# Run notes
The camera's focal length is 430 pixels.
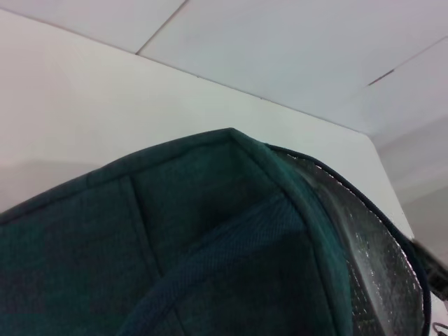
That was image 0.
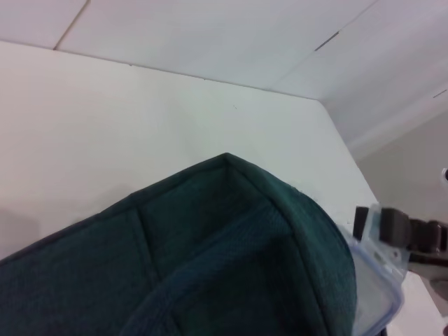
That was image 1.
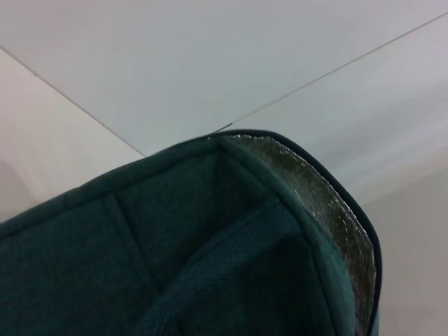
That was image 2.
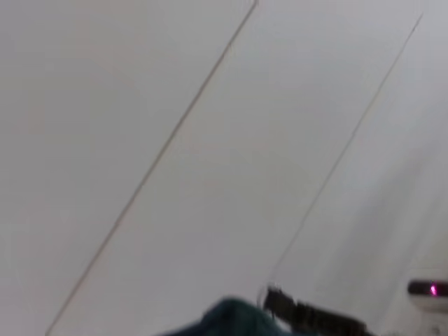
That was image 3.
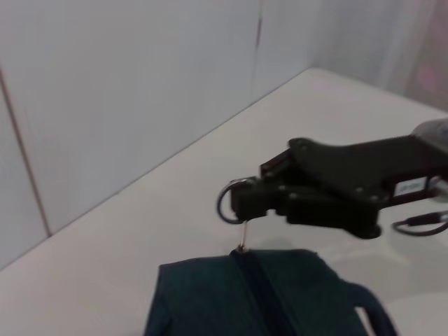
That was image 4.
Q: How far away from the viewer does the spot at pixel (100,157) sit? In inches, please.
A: 18.9in
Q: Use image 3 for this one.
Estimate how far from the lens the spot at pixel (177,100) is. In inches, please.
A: 20.5in
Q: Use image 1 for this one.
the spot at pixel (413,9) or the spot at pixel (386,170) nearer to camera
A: the spot at pixel (413,9)
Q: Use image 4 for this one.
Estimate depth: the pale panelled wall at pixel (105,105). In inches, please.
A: 17.8in
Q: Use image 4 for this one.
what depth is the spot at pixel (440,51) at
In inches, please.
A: 52.2in
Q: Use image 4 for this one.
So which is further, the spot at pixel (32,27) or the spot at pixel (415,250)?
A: the spot at pixel (415,250)
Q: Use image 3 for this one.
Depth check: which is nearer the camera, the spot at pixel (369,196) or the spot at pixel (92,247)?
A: the spot at pixel (92,247)
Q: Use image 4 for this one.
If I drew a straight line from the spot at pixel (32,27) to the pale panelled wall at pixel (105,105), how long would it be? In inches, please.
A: 4.6in
